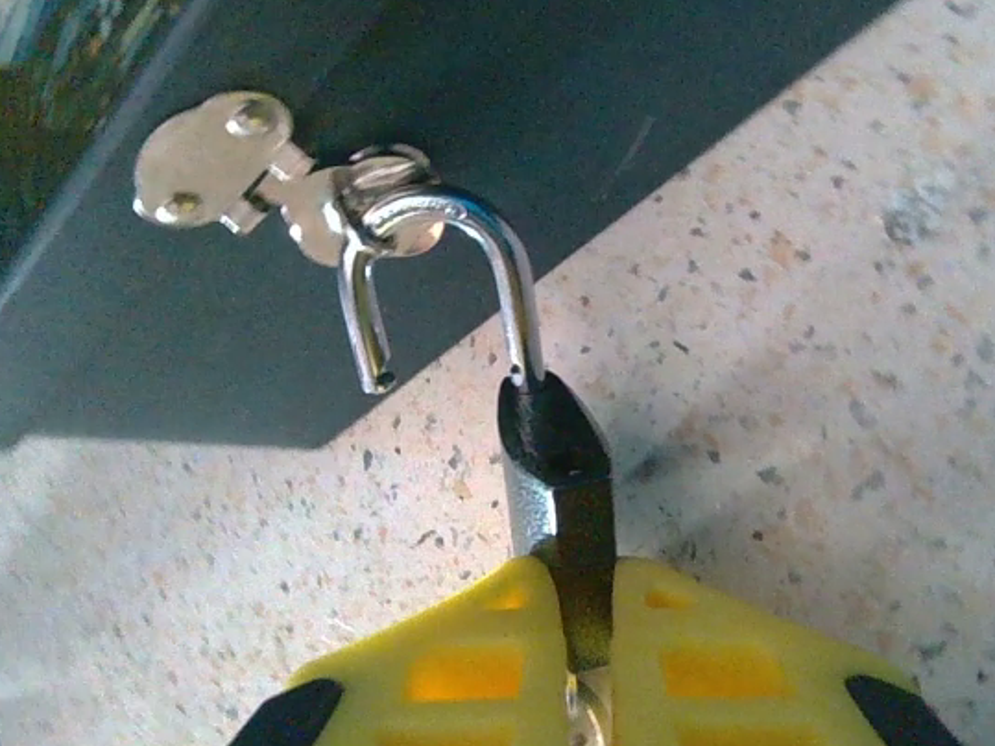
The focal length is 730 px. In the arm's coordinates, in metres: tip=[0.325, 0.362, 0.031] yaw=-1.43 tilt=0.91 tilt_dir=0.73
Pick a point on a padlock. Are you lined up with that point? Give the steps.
Padlock: at (556, 475)
Going straight down, the gripper lands at: (670, 590)
Offset right in the picture ≈ 0.001 m
Offset up in the picture ≈ 0.015 m
Picture right, in the arm's axes = (cos(yaw), sin(yaw)) = (cos(-1.43), sin(-1.43)) = (0.140, -0.990)
Picture up, in the arm's axes = (-sin(yaw), cos(yaw)) = (0.990, 0.140)
Move = offset right × picture right + offset up × picture up = 0.001 × (0.140, -0.990) + 0.015 × (0.990, 0.140) = (0.015, 0.001) m
Goal = tip + move = (0.325, 0.362) + (0.015, 0.001) = (0.340, 0.363) m
Length of the move = √(0.015² + 0.001²) = 0.015 m
Lined up (within 0.02 m)? 0.015 < 0.02, so yes
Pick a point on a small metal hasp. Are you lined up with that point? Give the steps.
Small metal hasp: at (227, 161)
Going straight down, the gripper lands at: (670, 590)
Offset right in the picture ≈ -0.016 m
Offset up in the picture ≈ 0.049 m
Picture right, in the arm's axes = (cos(yaw), sin(yaw)) = (cos(-1.43), sin(-1.43)) = (0.140, -0.990)
Picture up, in the arm's axes = (-sin(yaw), cos(yaw)) = (0.990, 0.140)
Move = offset right × picture right + offset up × picture up = -0.016 × (0.140, -0.990) + 0.049 × (0.990, 0.140) = (0.046, 0.023) m
Goal = tip + move = (0.325, 0.362) + (0.046, 0.023) = (0.371, 0.385) m
Length of the move = √(0.046² + 0.023²) = 0.051 m
Lined up (within 0.02 m)? 0.051 ≥ 0.02, so no
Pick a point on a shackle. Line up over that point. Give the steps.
Shackle: at (515, 281)
Going straight down, the gripper lands at: (670, 590)
Offset right in the picture ≈ -0.002 m
Offset up in the picture ≈ 0.041 m
Picture right, in the arm's axes = (cos(yaw), sin(yaw)) = (cos(-1.43), sin(-1.43)) = (0.140, -0.990)
Picture up, in the arm's axes = (-sin(yaw), cos(yaw)) = (0.990, 0.140)
Move = offset right × picture right + offset up × picture up = -0.002 × (0.140, -0.990) + 0.041 × (0.990, 0.140) = (0.040, 0.008) m
Goal = tip + move = (0.325, 0.362) + (0.040, 0.008) = (0.365, 0.370) m
Length of the move = √(0.040² + 0.008²) = 0.041 m
Lined up to begin with (within 0.02 m)? 0.041 ≥ 0.02, so no
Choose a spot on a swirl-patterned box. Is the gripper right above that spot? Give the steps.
Swirl-patterned box: at (595, 48)
Going straight down, the gripper lands at: (670, 590)
Offset right in the picture ≈ 0.014 m (as if seen from straight overhead; perspective puts the point's pixel left of the landing spot)
Offset up in the picture ≈ 0.067 m
Picture right, in the arm's axes = (cos(yaw), sin(yaw)) = (cos(-1.43), sin(-1.43)) = (0.140, -0.990)
Picture up, in the arm's axes = (-sin(yaw), cos(yaw)) = (0.990, 0.140)
Move = offset right × picture right + offset up × picture up = 0.014 × (0.140, -0.990) + 0.067 × (0.990, 0.140) = (0.068, -0.004) m
Goal = tip + move = (0.325, 0.362) + (0.068, -0.004) = (0.393, 0.358) m
Length of the move = √(0.068² + (-0.004)²) = 0.068 m
Lined up (within 0.02 m)? 0.068 ≥ 0.02, so no
